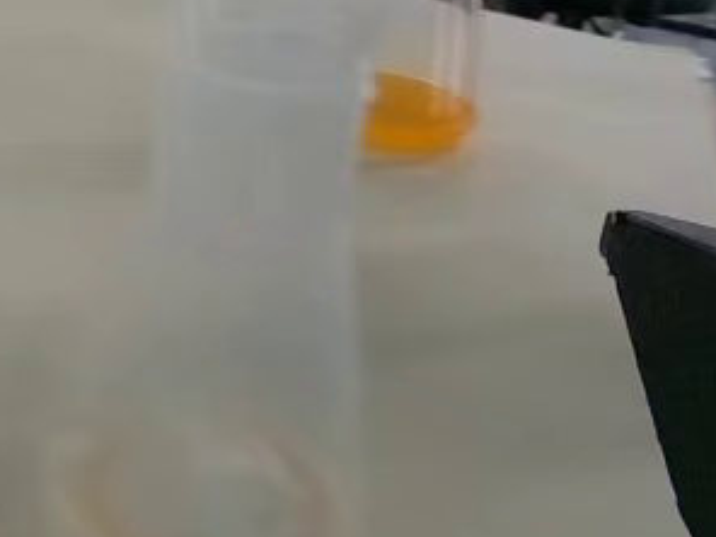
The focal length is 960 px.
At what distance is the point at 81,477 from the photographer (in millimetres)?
246

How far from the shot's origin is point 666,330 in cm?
9.6

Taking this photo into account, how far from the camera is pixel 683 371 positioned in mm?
92

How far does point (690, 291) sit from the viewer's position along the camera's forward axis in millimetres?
92
